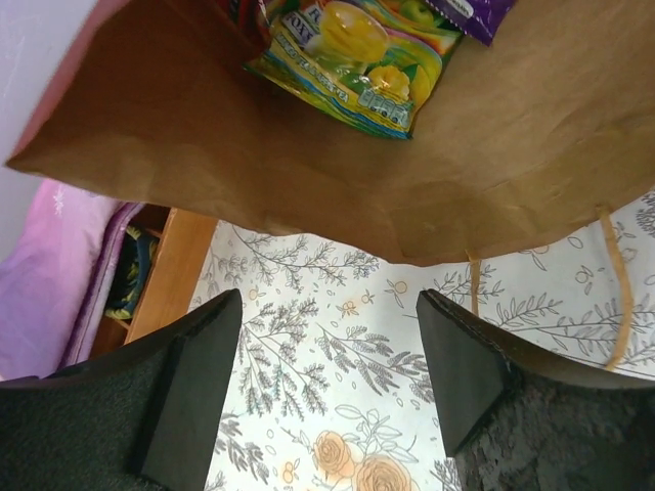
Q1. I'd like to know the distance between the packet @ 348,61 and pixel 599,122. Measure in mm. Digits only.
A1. 157

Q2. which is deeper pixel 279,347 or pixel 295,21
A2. pixel 279,347

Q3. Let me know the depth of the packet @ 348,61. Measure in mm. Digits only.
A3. 273

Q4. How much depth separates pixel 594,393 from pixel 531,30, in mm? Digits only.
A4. 206

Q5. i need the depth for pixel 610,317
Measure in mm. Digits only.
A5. 203

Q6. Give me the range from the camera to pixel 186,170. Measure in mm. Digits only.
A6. 196

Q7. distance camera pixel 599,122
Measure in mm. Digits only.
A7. 212

